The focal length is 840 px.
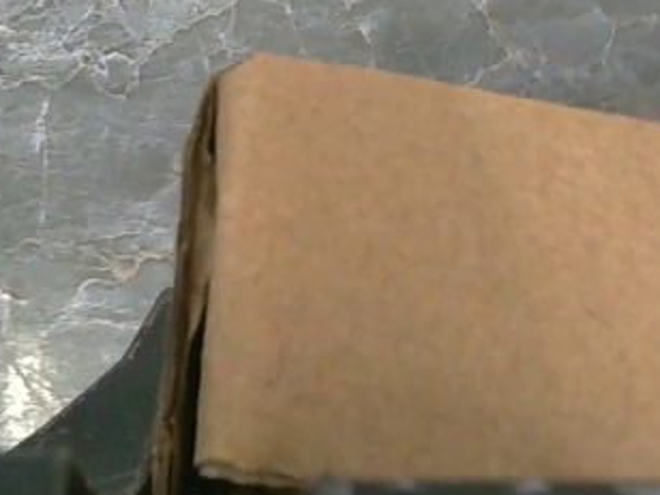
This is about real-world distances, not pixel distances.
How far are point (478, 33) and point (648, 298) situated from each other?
12.9cm

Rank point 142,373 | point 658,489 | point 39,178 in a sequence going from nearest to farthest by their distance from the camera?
point 658,489
point 142,373
point 39,178

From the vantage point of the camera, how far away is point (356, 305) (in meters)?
0.071

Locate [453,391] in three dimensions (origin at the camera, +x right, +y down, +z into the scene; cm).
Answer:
(1.0, 1.2, 7.1)

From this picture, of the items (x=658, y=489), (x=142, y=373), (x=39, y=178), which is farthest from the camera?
(x=39, y=178)

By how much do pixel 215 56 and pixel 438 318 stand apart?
13.3 centimetres

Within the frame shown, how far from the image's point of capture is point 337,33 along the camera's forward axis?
7.66 inches

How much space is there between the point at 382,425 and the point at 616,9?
16.3 cm

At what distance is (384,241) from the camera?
0.074 m

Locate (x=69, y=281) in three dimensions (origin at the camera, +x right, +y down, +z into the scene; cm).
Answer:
(-5.9, 0.8, 18.4)

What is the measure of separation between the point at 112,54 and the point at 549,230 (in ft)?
0.446

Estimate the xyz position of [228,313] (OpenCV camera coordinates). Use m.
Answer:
(-0.008, 0.005, 0.069)

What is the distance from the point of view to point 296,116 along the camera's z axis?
7.6cm

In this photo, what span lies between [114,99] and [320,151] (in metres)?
0.126

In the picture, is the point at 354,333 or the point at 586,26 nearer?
the point at 354,333

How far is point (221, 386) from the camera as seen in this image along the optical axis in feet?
0.220

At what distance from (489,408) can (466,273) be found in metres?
0.012

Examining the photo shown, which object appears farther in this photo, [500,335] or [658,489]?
[500,335]

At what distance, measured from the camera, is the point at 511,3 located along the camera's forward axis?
7.85 inches

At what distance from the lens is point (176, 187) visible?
188 millimetres

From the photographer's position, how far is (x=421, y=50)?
0.196 m

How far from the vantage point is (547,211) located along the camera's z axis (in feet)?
0.266

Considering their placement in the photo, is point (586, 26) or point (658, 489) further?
point (586, 26)
